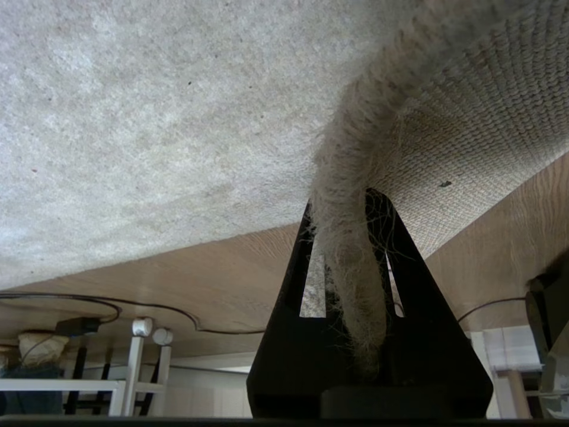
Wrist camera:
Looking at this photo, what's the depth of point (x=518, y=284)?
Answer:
It's about 76.0 centimetres away.
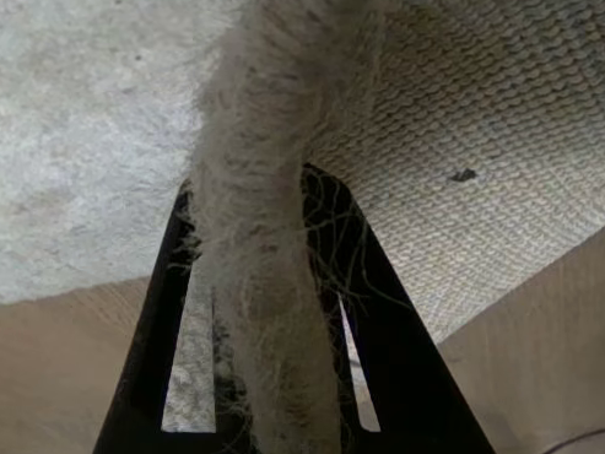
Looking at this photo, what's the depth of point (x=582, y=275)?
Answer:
It's about 56.6 centimetres away.
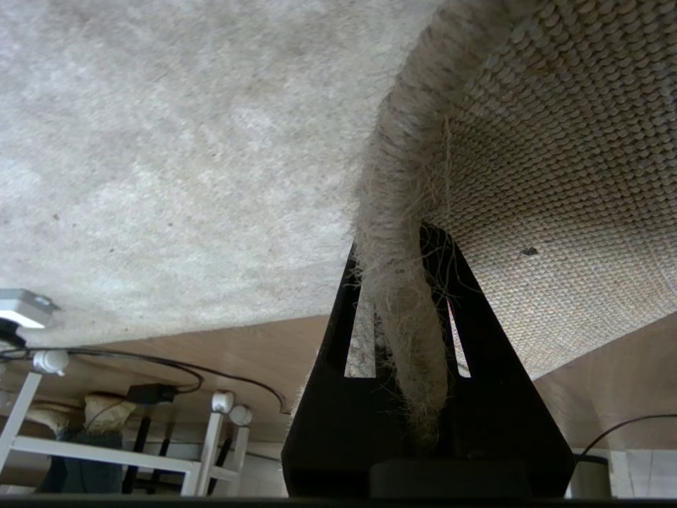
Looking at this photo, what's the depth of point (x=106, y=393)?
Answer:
It's about 119.3 centimetres away.
